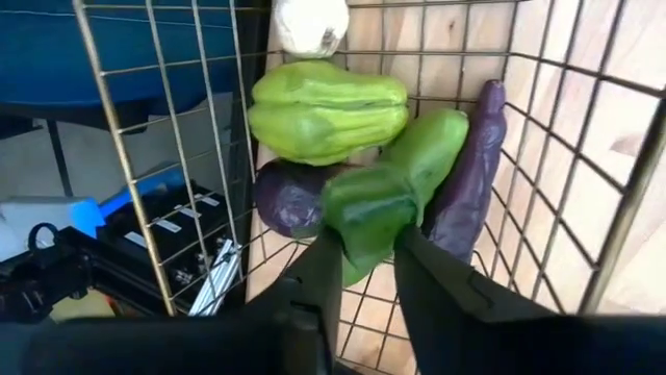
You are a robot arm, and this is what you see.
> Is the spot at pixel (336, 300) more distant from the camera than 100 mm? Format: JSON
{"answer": false}
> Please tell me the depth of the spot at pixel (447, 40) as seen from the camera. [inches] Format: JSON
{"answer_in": 8.2}
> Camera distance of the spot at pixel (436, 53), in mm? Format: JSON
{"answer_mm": 211}
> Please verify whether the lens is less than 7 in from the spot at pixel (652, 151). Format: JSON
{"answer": true}
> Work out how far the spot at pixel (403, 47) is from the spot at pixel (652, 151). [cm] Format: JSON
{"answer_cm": 15.7}
